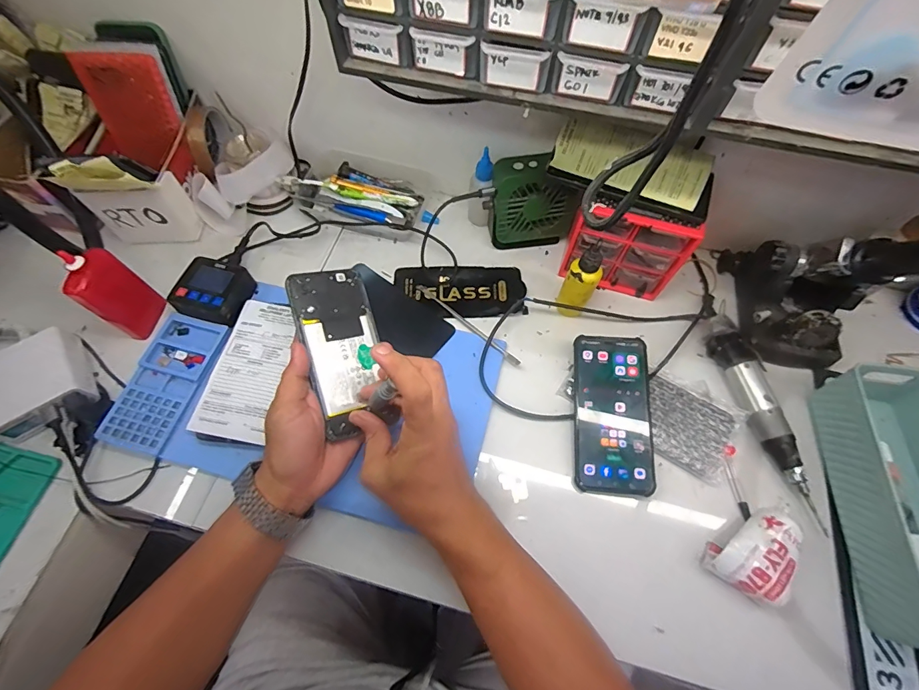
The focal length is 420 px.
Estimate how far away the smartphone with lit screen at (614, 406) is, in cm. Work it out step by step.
Opposite edges: (613, 337), (615, 495)
True span ≈ 16.7 cm
Apparent span = √((615 − 613)² + (495 − 337)²) = 158 px
Distance from the camera = focal length × true span / apparent span = 420 × 16.7 / 158 = 44.4 cm
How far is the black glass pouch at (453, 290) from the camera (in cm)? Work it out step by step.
Opposite edges: (395, 285), (525, 285)
True span ≈ 16.3 cm
Apparent span = 525 − 395 = 130 px
Distance from the camera = focal length × true span / apparent span = 420 × 16.3 / 130 = 52.7 cm
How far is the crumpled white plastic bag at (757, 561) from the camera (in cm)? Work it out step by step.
Opposite edges: (701, 557), (799, 557)
True span ≈ 9.1 cm
Apparent span = 799 − 701 = 98 px
Distance from the camera = focal length × true span / apparent span = 420 × 9.1 / 98 = 39.0 cm
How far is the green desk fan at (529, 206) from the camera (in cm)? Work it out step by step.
Opposite edges: (536, 153), (535, 246)
True span ≈ 11.5 cm
Apparent span = √((536 − 535)² + (246 − 153)²) = 93 px
Distance from the camera = focal length × true span / apparent span = 420 × 11.5 / 93 = 51.9 cm
